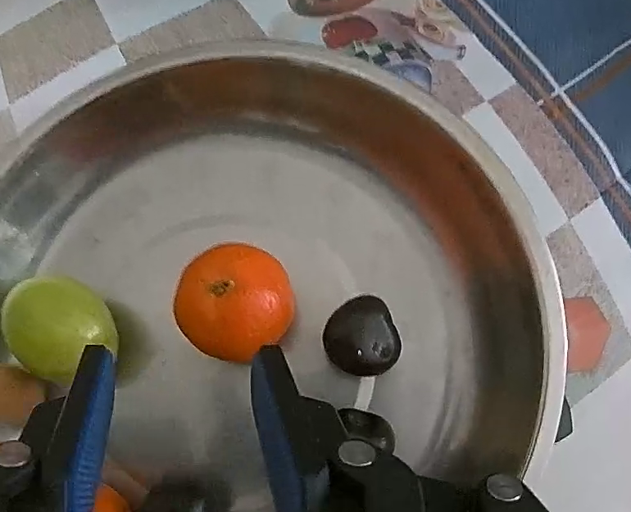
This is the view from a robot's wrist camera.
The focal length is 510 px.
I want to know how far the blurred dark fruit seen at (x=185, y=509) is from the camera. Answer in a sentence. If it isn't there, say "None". The estimated depth of the blurred dark fruit seen at (x=185, y=509) from the camera is 7 inches.
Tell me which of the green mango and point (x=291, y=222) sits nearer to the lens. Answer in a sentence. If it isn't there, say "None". For the green mango versus point (x=291, y=222), closer to the camera is the green mango.
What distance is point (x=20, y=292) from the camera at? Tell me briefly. The depth of point (x=20, y=292) is 6 inches.
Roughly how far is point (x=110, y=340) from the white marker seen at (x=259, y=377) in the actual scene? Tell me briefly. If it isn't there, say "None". None
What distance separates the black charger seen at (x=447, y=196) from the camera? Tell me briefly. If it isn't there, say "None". None
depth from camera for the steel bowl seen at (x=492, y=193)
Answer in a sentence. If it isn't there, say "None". The steel bowl seen at (x=492, y=193) appears at a camera distance of 6 inches.
